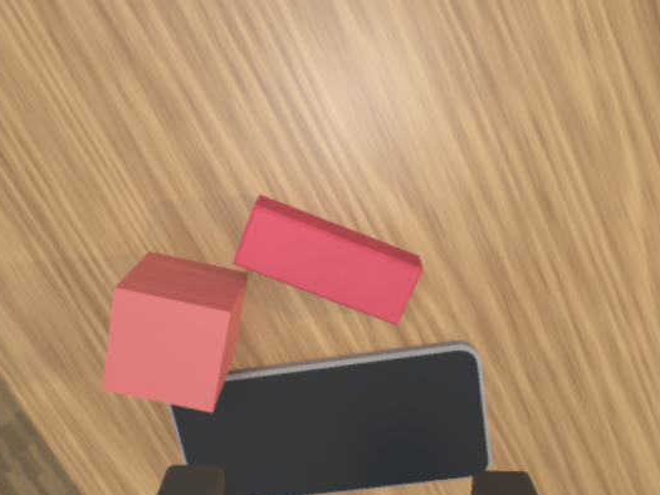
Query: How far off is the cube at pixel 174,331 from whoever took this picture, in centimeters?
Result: 27.6 centimeters
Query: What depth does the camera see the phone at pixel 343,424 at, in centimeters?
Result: 33.1 centimeters
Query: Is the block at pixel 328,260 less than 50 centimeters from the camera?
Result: yes
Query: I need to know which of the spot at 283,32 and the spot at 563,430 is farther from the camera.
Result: the spot at 563,430
